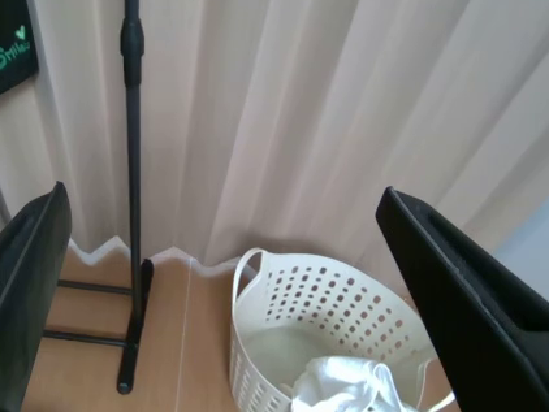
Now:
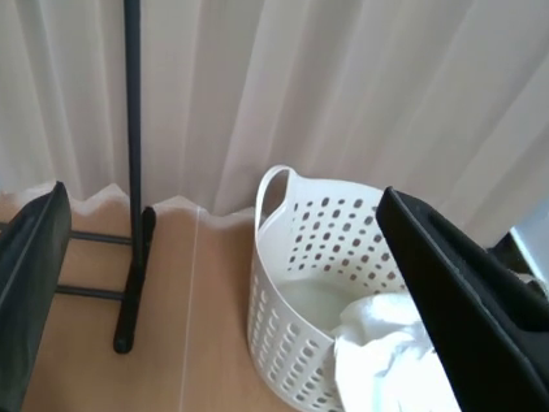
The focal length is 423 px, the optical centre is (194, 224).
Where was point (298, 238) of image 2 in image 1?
[273, 296]
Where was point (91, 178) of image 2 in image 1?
[97, 231]
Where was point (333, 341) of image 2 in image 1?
[290, 400]
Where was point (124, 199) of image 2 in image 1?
[125, 250]
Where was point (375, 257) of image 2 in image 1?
[339, 313]
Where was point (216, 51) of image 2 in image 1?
[204, 142]
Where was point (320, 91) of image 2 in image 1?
[291, 176]
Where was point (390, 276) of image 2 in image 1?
[352, 329]
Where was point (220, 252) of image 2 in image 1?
[209, 300]
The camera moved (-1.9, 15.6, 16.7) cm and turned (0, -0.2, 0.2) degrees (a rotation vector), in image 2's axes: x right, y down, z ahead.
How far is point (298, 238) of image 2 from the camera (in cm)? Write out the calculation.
In image 1: (273, 296)
Lens distortion: small
Corrected for the turn = (273, 296) rotated by (0, 0.2, -0.2) degrees = (275, 296)
Disparity in y = 296 − 238 = 58 px
Pixels from centre = 296 − 224 = 72 px
Depth = (focal length × move down − pixels from centre × move ahead) ÷ disparity = (423 × 15.6 − 72 × 16.7) ÷ 58 = (6598.8 − 1202.4) ÷ 58 = 5396.4 ÷ 58 = 93.0 cm
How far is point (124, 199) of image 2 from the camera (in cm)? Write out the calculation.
In image 1: (125, 250)
Lens distortion: small
Corrected for the turn = (125, 250) rotated by (0, 0.2, -0.2) degrees = (127, 250)
Disparity in y = 250 − 199 = 51 px
Pixels from centre = 250 − 224 = 26 px
Depth = (focal length × move down − pixels from centre × move ahead) ÷ disparity = (423 × 15.6 − 26 × 16.7) ÷ 51 = (6598.8 − 434.2) ÷ 51 = 6164.6 ÷ 51 = 120.9 cm
